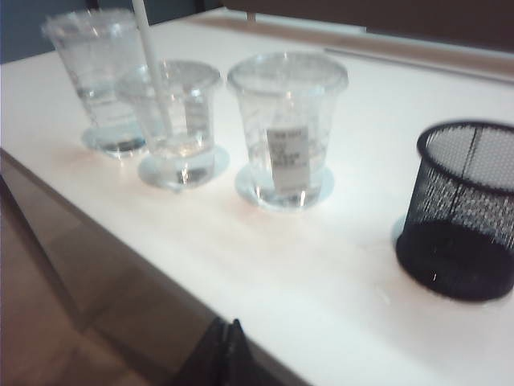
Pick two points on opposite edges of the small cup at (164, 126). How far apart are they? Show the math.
Physical size ≈ 12.5 cm
Opposite edges: (161, 185), (169, 60)
Size in the image = √((169 - 161)² + (185 - 60)²) = 125 px
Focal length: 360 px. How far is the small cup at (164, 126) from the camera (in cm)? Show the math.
Depth = focal length · physical size / size in the image = 360 · 12.5 / 125 = 36.0 cm
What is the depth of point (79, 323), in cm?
105.6
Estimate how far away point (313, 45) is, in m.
0.761
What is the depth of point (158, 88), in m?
0.307
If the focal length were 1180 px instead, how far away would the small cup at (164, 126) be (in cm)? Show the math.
Depth = focal length · physical size / size in the image = 1180 · 12.5 / 125 = 118.0 cm
